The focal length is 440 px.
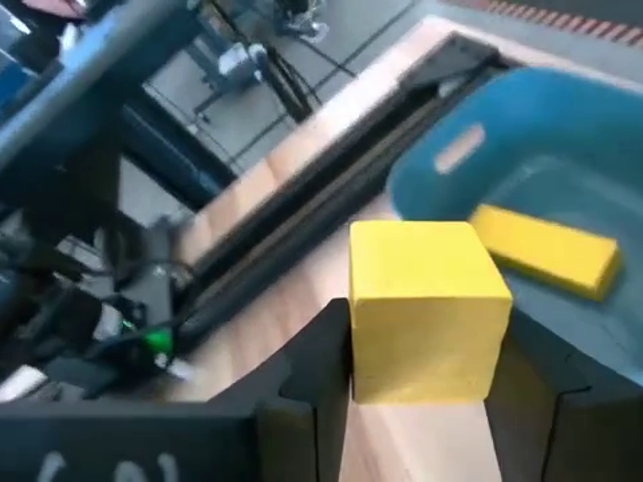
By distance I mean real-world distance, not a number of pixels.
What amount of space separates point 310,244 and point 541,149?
7.03 inches

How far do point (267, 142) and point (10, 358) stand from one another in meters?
2.05

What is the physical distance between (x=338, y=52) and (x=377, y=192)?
2.42 m

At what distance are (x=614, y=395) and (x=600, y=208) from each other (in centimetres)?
18.5

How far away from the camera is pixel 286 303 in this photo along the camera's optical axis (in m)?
0.32

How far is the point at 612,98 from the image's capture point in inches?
6.77

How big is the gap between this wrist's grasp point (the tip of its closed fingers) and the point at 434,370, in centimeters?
2.0

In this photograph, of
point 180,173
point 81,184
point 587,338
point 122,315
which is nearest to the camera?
point 587,338

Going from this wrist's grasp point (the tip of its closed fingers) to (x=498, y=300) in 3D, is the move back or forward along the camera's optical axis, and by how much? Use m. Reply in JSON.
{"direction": "back", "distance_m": 0.027}

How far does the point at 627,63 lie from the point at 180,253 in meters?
1.53

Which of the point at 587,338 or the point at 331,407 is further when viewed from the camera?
the point at 587,338

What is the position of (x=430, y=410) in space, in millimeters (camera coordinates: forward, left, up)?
(206, -53, -82)

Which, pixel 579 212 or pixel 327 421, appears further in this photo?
pixel 579 212

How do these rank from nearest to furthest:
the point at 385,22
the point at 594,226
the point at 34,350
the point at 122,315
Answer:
the point at 594,226 < the point at 34,350 < the point at 122,315 < the point at 385,22

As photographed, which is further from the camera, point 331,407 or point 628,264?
point 628,264

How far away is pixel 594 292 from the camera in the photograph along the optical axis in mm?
181

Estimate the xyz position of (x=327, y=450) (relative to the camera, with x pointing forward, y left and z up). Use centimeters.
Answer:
(8.0, -0.1, -3.9)

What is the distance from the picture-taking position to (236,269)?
0.37 meters

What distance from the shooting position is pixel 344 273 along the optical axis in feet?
0.98

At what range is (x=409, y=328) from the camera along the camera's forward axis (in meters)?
0.09

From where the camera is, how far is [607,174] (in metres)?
0.20

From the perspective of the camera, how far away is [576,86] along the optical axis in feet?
0.62

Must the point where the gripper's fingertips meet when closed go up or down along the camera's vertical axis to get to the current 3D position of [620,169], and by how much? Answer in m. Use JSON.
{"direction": "up", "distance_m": 0.053}

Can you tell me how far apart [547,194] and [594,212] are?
0.099ft

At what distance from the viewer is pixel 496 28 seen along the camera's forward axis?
1.87 m

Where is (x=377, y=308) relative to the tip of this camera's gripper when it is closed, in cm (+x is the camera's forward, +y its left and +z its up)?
(-2.4, 1.0, 0.6)

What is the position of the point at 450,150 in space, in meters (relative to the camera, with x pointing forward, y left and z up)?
(0.253, -0.077, 0.054)
